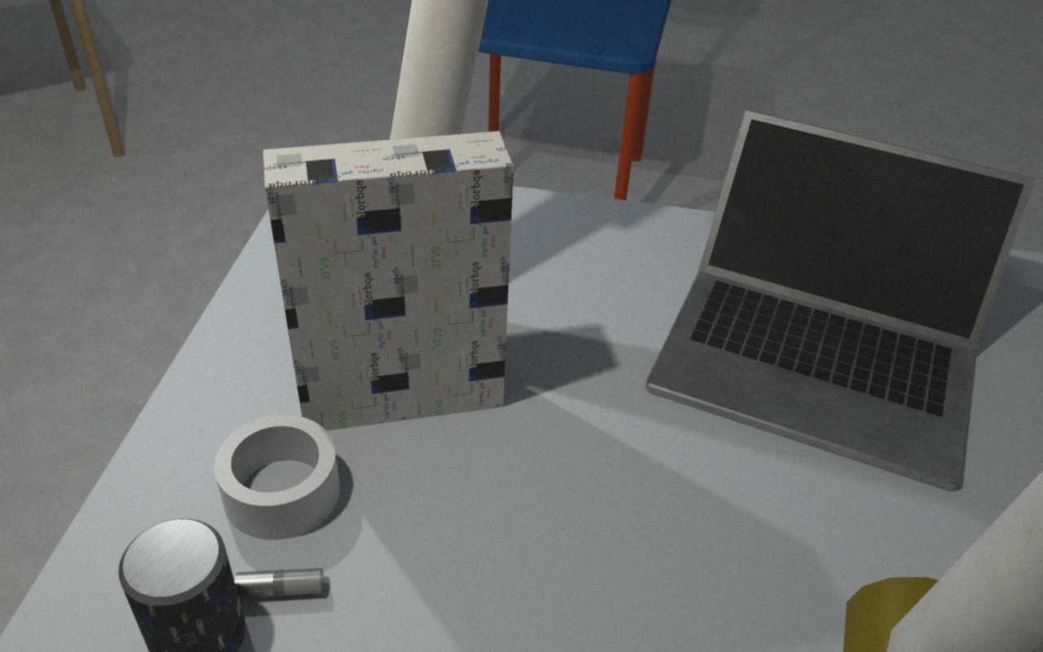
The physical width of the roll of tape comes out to 4 inches.
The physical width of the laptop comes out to 12 inches.
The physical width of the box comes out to 8 inches.
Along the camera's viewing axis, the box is 32 inches out.
